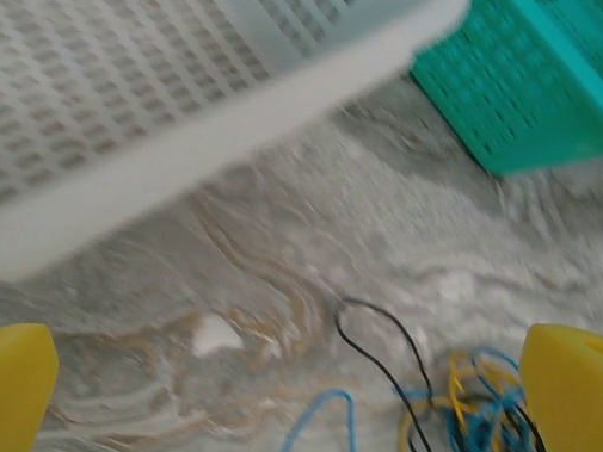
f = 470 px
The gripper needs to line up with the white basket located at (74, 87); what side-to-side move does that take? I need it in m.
0.104 m to the left.
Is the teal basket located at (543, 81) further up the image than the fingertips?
Yes.
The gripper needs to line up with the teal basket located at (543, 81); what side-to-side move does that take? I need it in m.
0.117 m to the right.
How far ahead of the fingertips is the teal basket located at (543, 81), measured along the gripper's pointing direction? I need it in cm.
Around 14.2 cm.
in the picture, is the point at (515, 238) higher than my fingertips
Yes.
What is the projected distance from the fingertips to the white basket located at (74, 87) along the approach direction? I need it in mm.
Around 155 mm.
